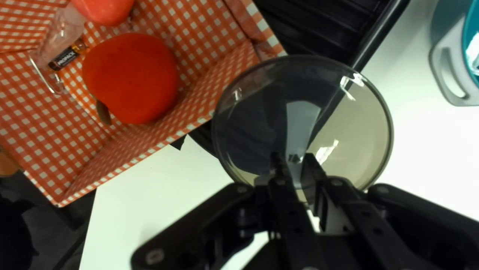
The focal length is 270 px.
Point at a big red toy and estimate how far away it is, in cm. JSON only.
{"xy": [131, 78], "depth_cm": 22.3}
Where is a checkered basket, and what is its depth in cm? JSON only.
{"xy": [206, 96], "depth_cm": 21.3}
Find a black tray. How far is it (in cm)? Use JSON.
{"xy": [325, 26], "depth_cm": 26.1}
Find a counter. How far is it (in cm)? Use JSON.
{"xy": [164, 179], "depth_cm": 39.5}
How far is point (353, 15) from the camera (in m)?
0.251
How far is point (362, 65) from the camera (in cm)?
24.3
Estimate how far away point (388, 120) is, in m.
0.160
